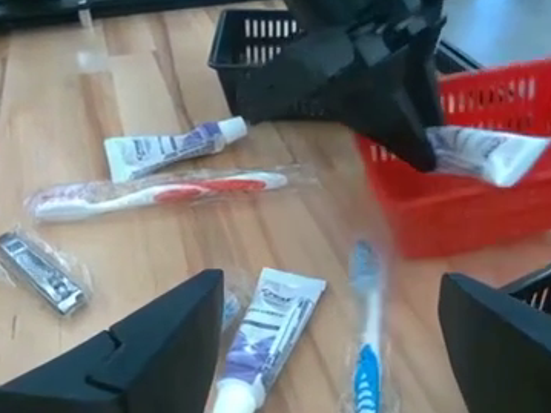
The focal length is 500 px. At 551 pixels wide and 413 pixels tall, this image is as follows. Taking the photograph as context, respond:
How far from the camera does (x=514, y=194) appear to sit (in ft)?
0.828

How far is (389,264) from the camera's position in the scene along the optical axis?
0.286 metres

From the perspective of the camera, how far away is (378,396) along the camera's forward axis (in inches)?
8.62

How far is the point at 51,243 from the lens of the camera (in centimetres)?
30.2

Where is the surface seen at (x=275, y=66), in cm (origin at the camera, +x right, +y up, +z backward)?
(0.0, 6.1, -21.9)

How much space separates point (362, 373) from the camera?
0.739 ft

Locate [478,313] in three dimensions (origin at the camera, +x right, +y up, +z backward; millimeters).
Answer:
(36, -19, -87)

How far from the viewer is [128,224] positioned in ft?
1.028

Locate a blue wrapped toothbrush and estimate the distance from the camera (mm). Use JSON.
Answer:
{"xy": [364, 363], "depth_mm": 230}

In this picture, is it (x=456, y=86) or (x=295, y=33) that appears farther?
(x=295, y=33)

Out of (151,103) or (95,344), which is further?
(151,103)

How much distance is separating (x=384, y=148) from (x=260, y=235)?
0.091 meters

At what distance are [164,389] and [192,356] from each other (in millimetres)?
12

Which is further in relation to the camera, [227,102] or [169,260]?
[227,102]

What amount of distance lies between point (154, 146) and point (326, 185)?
0.404ft

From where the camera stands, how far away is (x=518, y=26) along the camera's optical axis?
2.578 metres

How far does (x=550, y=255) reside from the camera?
0.286 meters
